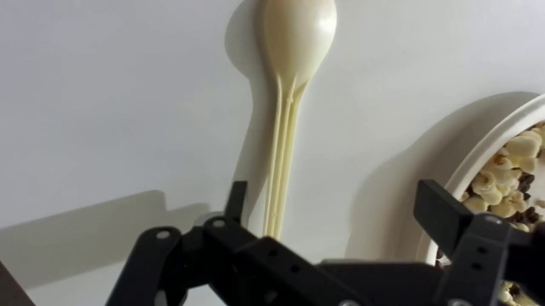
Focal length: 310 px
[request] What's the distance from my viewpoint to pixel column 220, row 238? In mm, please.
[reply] 106
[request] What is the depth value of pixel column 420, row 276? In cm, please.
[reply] 9.0
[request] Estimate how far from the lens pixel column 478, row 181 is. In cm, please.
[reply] 20.7
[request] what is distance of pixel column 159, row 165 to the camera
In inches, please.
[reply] 6.2
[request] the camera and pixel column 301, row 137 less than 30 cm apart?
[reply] yes
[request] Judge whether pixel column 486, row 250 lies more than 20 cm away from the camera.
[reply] no
